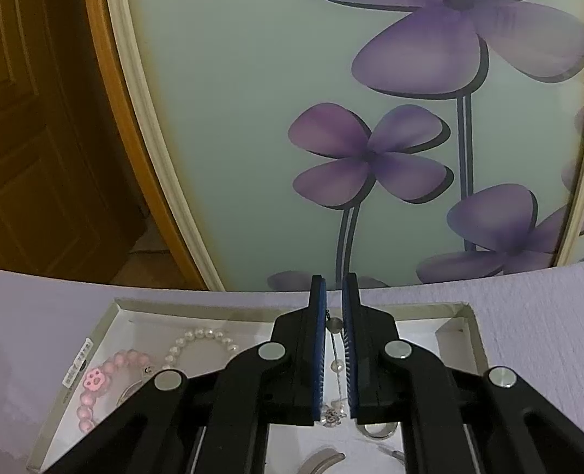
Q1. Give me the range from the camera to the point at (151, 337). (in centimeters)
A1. 26.4 centimeters.

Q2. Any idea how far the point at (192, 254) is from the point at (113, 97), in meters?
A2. 0.376 meters.

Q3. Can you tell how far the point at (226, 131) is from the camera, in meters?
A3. 0.556 meters.

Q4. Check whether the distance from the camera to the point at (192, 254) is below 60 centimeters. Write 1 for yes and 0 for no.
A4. 0

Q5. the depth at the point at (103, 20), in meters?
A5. 0.427 meters.

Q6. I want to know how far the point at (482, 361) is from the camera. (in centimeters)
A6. 16.6 centimeters.

